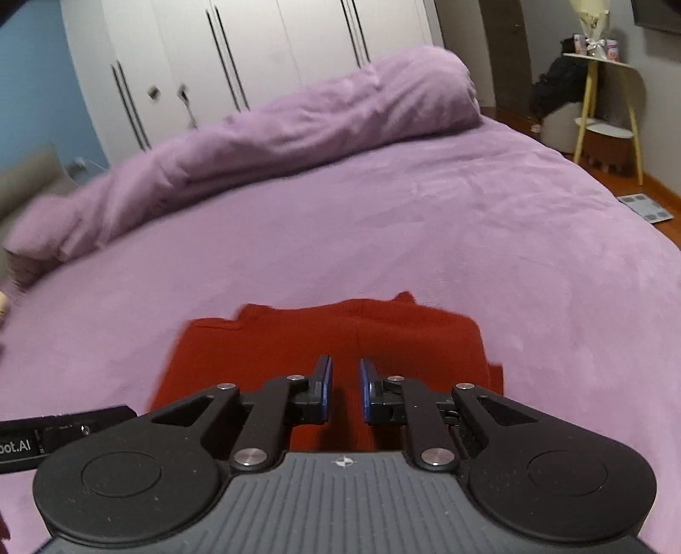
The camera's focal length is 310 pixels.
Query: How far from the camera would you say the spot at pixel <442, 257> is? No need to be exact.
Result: It's roughly 29 centimeters from the lens.
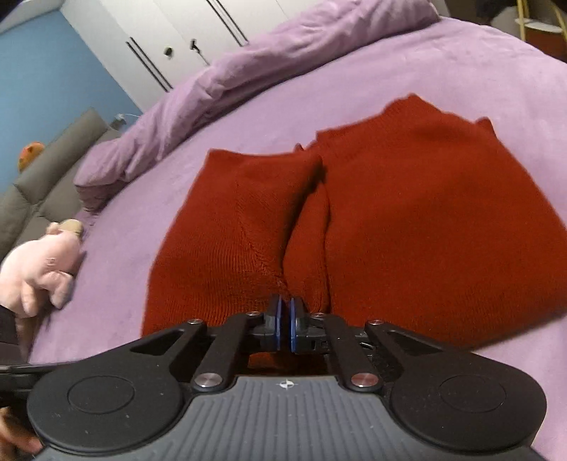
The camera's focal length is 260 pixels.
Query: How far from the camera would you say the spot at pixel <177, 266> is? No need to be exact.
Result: It's roughly 16 centimeters from the lens.
